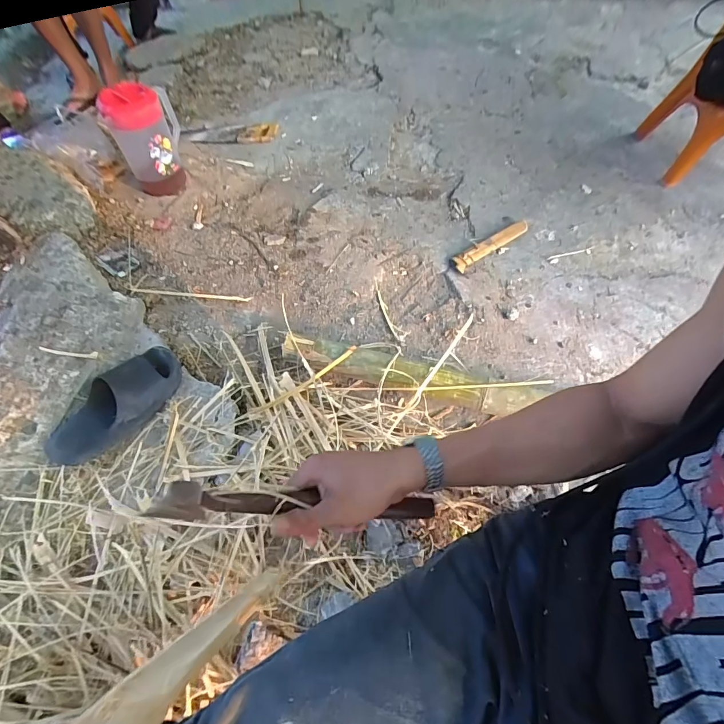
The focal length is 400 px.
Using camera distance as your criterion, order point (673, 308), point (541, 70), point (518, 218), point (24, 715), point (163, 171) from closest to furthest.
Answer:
point (24, 715) → point (673, 308) → point (518, 218) → point (163, 171) → point (541, 70)

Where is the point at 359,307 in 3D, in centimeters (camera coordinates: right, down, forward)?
(-0.5, -13.8, 102.0)

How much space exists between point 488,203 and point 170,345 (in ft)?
3.193

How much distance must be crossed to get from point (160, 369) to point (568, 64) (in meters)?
1.935

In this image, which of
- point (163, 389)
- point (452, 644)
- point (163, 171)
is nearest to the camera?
point (452, 644)

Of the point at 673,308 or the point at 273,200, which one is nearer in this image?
the point at 673,308

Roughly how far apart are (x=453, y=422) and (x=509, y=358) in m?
0.215

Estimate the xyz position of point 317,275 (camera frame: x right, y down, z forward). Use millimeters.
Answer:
(-122, -235, 1092)

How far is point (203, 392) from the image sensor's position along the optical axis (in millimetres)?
832

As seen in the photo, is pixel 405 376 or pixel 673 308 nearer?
pixel 405 376

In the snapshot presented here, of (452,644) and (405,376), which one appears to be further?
(405,376)

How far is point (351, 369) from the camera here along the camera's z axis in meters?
0.856

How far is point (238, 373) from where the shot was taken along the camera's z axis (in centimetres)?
91.1

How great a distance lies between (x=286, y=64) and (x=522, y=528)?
2.621m

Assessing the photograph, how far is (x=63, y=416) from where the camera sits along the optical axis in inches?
32.25

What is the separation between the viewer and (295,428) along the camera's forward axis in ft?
2.603

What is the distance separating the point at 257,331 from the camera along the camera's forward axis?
96.8cm

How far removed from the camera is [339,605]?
63.9 centimetres

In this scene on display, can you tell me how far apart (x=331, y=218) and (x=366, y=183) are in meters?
0.232

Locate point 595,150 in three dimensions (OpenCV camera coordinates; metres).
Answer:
(0.759, -0.688, 1.310)

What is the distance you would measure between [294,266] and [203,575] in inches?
30.29

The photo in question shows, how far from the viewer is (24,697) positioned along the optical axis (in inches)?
22.89

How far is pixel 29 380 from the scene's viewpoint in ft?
2.756
